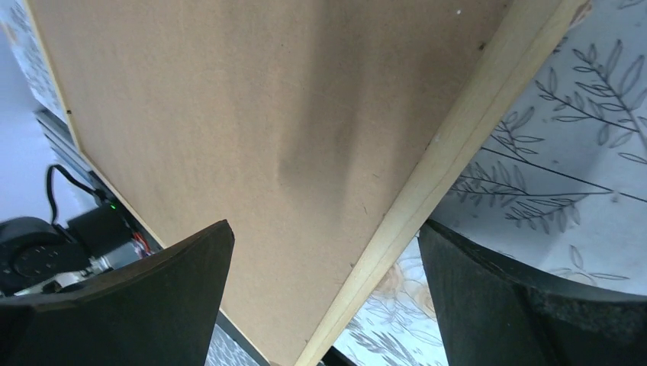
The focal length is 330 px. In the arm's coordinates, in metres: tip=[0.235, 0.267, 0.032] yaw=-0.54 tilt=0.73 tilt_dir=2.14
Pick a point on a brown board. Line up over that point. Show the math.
Brown board: pixel (259, 108)
Spot straight below the gripper: (347, 208)
Error right in the image ≈ -0.058 m
Error up in the image ≈ 0.038 m
Image right, in the arm's axes = (cos(yaw), sin(yaw)) = (cos(-0.54), sin(-0.54)) = (0.858, -0.514)
Image up, in the arm's axes = (-sin(yaw), cos(yaw)) = (0.514, 0.858)
Move = error right × image right + error up × image up = -0.058 × (0.858, -0.514) + 0.038 × (0.514, 0.858) = (-0.030, 0.062) m
Target = tip + move = (0.235, 0.267) + (-0.030, 0.062) = (0.205, 0.329) m
Length of the move = √((-0.030)² + 0.062²) = 0.069 m
Lined up before the move (within 0.02 m)? 0.069 ≥ 0.02, so no
